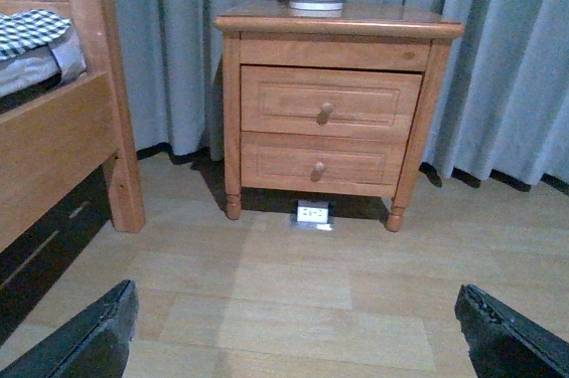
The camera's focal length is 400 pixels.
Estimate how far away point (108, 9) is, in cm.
72.7
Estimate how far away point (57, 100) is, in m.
0.632
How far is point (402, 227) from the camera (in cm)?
105.6
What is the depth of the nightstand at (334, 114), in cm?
84.8
